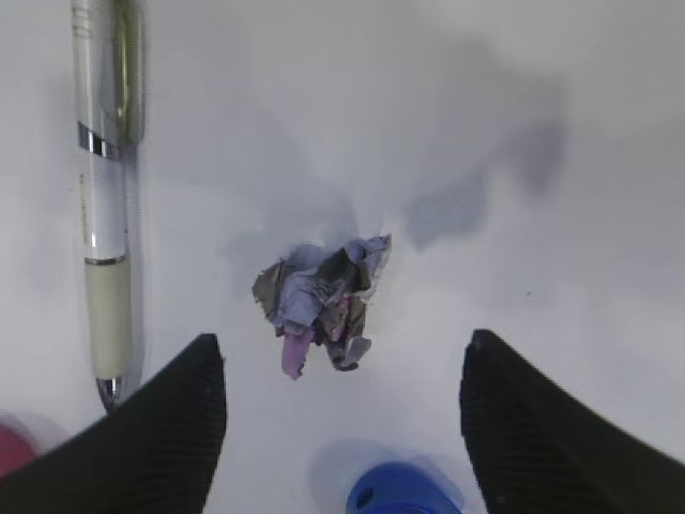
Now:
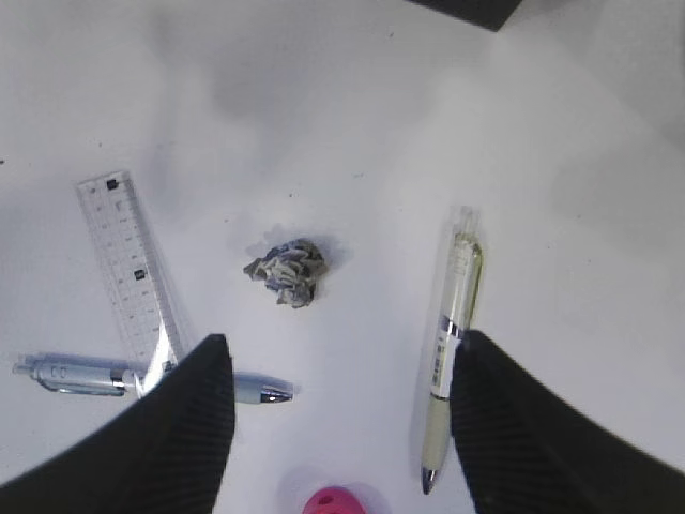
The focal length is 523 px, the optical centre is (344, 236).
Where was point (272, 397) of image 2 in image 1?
out of view
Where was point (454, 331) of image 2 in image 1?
[97, 148]
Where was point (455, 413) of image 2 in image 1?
on the gripper
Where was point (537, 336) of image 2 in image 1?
[251, 144]
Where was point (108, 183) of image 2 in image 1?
out of view
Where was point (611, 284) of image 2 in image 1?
[356, 37]
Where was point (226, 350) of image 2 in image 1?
on the gripper
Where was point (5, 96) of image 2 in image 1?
out of view
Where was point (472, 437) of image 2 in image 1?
on the gripper
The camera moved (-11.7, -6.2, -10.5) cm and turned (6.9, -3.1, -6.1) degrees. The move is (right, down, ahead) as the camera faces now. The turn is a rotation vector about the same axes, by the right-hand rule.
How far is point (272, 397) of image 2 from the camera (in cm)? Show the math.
Same point in image 1: out of view, so can't triangulate
Estimated depth ≈ 27.6 cm
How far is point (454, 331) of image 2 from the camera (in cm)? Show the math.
Same point in image 1: (97, 148)
Lens distortion: small
Without the rotation = (97, 148) rotated by (-6.9, 3.1, 6.1) degrees = (141, 190)
Parallax in x = 141 - 454 = -313 px
Pixels from centre = 141 - 344 = -203 px
Depth = (focal length * move right - pixels from centre * move ahead) / parallax = (523 * (-11.7) - (-203) * (-10.5)) / (-313) = (-6119.1 - 2131.5) / (-313) = -8250.6 / (-313) = 26.4 cm
